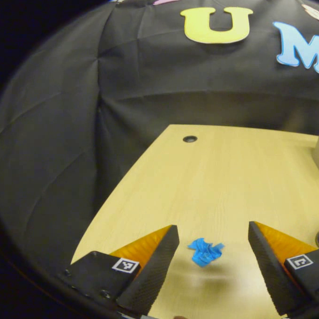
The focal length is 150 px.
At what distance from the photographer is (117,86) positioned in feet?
2.287

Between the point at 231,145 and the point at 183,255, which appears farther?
the point at 231,145

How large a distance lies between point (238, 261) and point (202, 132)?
52.1cm

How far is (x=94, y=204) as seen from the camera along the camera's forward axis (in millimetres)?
806

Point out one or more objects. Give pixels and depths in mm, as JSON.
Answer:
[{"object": "blue crumpled paper", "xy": [205, 251], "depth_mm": 198}, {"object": "black cloth wall", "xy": [141, 92], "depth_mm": 671}, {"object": "wooden desktop", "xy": [234, 177], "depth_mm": 336}]

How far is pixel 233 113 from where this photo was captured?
561mm

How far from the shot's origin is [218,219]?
0.254 metres

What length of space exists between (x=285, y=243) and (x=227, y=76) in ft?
2.122

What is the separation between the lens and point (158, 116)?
712 mm

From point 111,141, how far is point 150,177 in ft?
2.021

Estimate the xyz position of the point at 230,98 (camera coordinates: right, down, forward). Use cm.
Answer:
(27.9, -30.0, 52.8)

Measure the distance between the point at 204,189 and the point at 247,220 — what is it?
0.130 meters

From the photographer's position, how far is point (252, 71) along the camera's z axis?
42.2 centimetres

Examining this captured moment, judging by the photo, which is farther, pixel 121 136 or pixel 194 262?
pixel 121 136

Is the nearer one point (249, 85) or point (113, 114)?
point (249, 85)

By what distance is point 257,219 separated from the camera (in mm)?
222

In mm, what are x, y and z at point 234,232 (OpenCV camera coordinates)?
(126, 155, 218)

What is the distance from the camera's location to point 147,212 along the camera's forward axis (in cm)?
31.0
